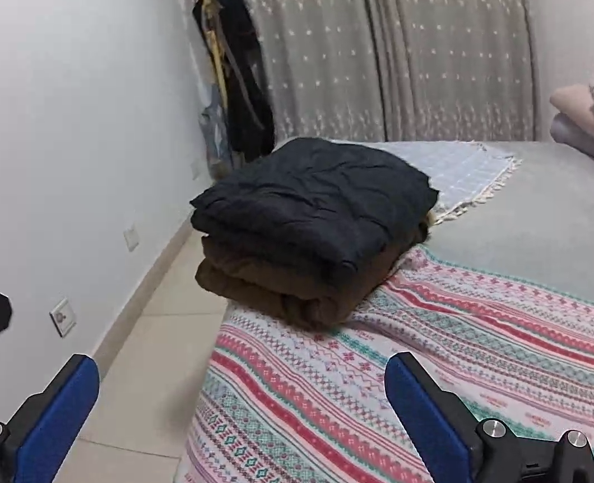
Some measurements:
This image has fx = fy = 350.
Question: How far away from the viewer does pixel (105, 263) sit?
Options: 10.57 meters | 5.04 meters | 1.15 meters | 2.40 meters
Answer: 1.15 meters

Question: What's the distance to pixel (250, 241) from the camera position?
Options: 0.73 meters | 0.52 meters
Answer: 0.52 meters

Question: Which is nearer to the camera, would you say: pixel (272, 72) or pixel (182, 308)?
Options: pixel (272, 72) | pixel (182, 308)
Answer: pixel (182, 308)

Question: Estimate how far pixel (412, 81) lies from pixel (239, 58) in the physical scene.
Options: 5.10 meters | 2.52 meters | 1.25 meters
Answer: 1.25 meters

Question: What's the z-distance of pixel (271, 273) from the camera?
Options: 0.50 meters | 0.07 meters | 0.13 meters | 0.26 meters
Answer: 0.50 meters

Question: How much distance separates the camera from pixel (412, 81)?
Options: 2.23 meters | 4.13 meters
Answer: 2.23 meters

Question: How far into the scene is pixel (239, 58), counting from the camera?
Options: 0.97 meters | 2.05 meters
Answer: 2.05 meters

